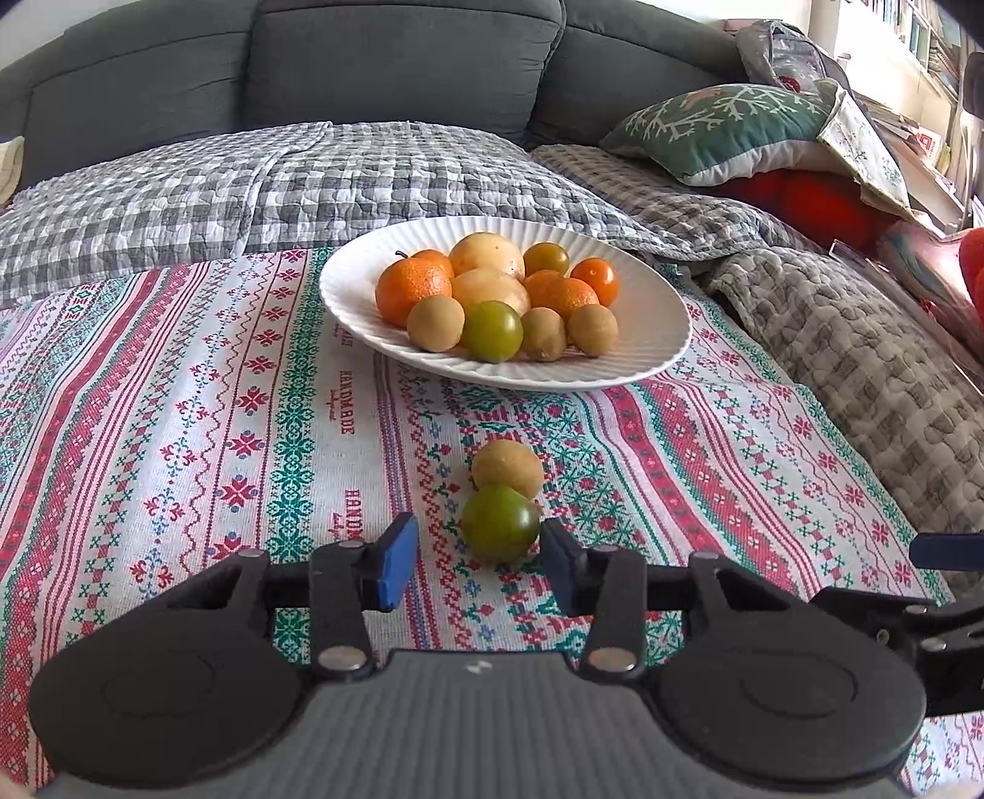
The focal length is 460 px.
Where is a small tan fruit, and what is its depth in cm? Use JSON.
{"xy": [503, 461], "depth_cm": 17.4}
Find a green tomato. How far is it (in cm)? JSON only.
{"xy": [500, 522], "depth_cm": 15.5}
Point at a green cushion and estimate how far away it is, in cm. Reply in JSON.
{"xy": [708, 137], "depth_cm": 41.2}
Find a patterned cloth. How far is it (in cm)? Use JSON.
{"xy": [186, 414], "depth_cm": 19.0}
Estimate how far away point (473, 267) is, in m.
0.264
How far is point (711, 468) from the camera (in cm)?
20.9
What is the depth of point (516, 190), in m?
0.370
